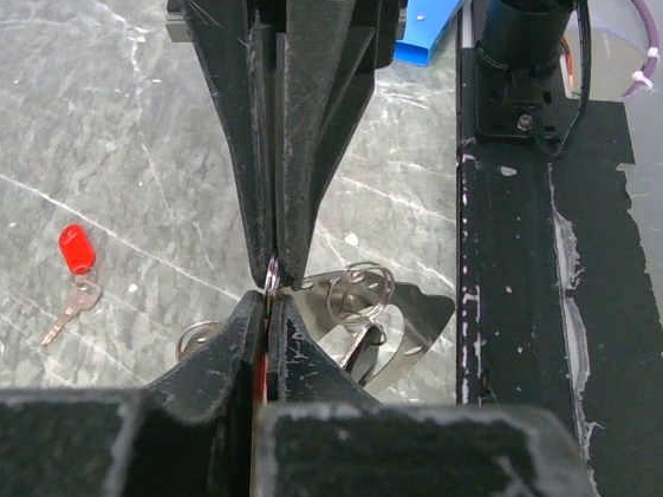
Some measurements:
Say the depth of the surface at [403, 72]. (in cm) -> 46.2
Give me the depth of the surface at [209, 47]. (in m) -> 0.116
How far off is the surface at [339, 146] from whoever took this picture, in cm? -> 15.9
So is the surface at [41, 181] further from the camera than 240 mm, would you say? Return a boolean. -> true
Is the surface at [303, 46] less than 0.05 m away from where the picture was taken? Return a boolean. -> false
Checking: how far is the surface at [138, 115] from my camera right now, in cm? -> 45.4
